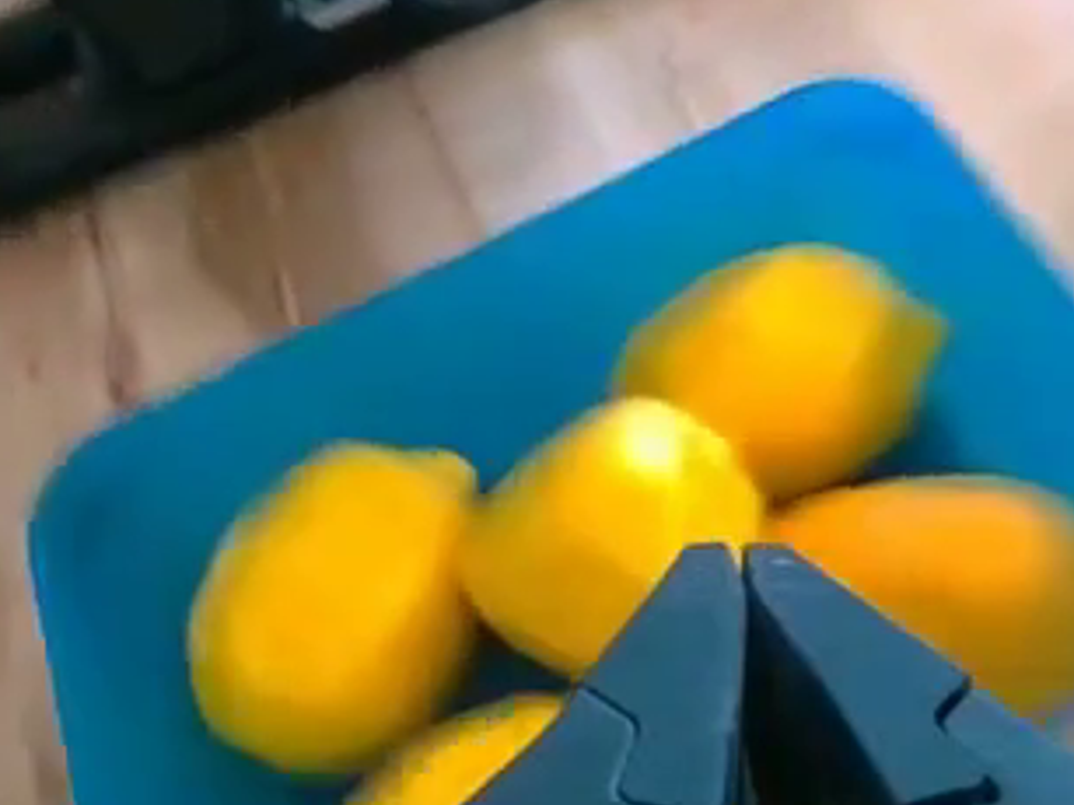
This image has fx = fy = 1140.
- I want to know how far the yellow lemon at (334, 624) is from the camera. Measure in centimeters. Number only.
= 21.1
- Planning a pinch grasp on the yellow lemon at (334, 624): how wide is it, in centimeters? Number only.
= 5.4
